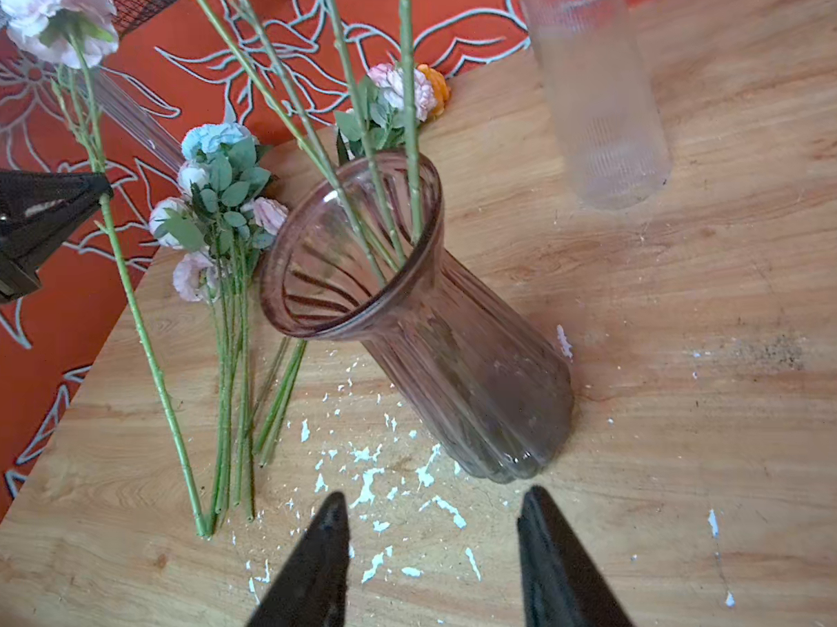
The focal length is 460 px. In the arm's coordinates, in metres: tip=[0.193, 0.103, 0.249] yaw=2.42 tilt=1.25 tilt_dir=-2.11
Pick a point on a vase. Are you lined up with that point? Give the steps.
Vase: pixel (460, 353)
Where the gripper would land if lowered vertically: (648, 619)
Error right in the picture ≈ -0.041 m
Error up in the picture ≈ 0.096 m
Picture right, in the arm's axes = (cos(yaw), sin(yaw)) = (cos(2.42), sin(2.42)) = (-0.751, 0.661)
Picture up, in the arm's axes = (-sin(yaw), cos(yaw)) = (-0.661, -0.751)
Move = error right × picture right + error up × picture up = -0.041 × (-0.751, 0.661) + 0.096 × (-0.661, -0.751) = (-0.033, -0.099) m
Goal = tip + move = (0.193, 0.103) + (-0.033, -0.099) = (0.160, 0.004) m
Length of the move = √((-0.033)² + (-0.099)²) = 0.104 m
Lined up (within 0.02 m)? 0.104 ≥ 0.02, so no
